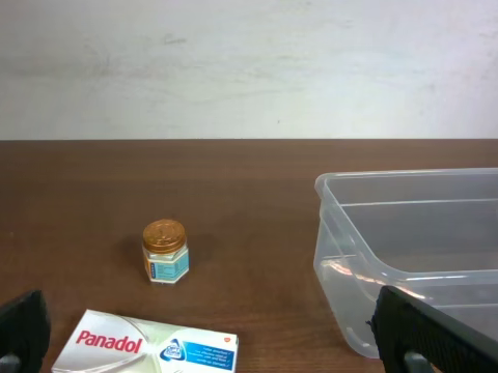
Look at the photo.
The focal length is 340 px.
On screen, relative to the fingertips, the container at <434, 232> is higher.
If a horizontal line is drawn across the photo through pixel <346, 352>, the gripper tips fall above it.
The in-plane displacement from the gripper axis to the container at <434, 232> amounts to 23.1 centimeters right and 12.5 centimeters down.
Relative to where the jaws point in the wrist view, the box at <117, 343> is 13.2 centimeters down.
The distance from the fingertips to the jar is 21.8 centimeters.
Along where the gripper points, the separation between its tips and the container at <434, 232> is 22.5 centimeters.
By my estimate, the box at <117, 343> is 23.8 centimeters from the camera.
